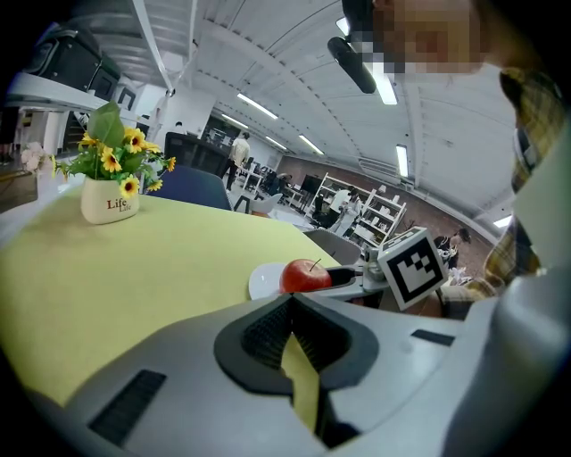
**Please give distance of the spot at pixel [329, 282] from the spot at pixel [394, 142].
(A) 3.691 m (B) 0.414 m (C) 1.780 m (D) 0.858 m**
A

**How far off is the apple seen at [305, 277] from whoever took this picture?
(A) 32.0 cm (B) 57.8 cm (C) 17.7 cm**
C

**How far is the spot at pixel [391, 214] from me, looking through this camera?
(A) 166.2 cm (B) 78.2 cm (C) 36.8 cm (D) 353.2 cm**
D

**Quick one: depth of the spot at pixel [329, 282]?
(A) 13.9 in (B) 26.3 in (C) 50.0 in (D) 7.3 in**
D

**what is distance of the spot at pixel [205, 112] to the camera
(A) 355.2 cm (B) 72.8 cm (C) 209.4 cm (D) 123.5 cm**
A

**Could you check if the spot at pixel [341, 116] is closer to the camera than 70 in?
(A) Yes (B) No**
B

